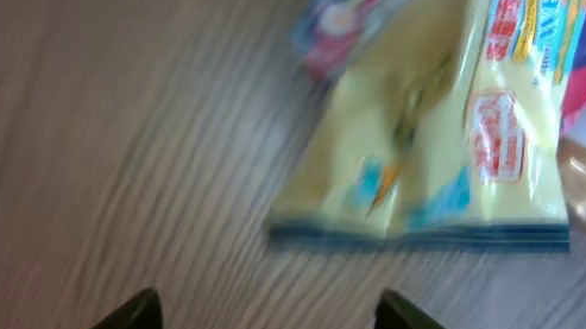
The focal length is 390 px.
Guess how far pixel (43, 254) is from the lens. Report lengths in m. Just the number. 0.274
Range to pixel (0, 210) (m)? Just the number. 0.270
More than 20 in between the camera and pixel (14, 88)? no
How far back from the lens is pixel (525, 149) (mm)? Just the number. 158
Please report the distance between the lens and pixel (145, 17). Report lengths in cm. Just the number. 23.6
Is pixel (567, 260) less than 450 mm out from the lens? yes
